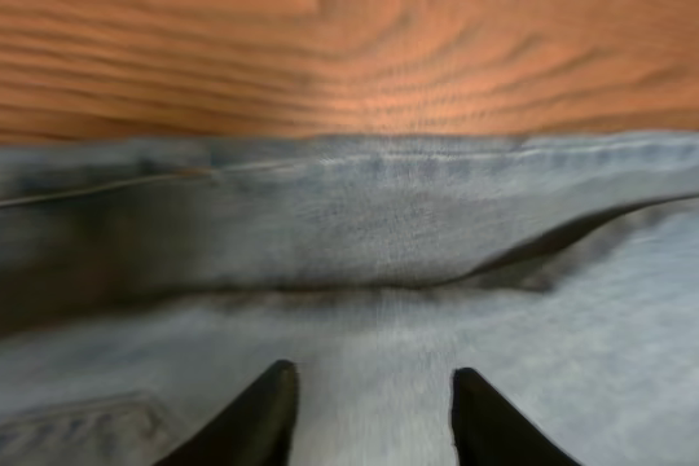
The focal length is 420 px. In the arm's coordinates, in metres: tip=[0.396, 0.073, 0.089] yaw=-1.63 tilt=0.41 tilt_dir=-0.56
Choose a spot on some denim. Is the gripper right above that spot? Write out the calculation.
Denim: at (179, 260)
Going straight down, the gripper lands at: (332, 288)
Offset right in the picture ≈ -0.064 m
Offset up in the picture ≈ 0.014 m
Picture right, in the arm's axes = (cos(yaw), sin(yaw)) = (cos(-1.63), sin(-1.63)) = (-0.059, -0.998)
Picture up, in the arm's axes = (-sin(yaw), cos(yaw)) = (0.998, -0.059)
Move = offset right × picture right + offset up × picture up = -0.064 × (-0.059, -0.998) + 0.014 × (0.998, -0.059) = (0.018, 0.063) m
New position = tip + move = (0.396, 0.073) + (0.018, 0.063) = (0.414, 0.136) m
Distance to move = √(0.018² + 0.063²) = 0.066 m
Lined up (within 0.02 m)? 0.066 ≥ 0.02, so no
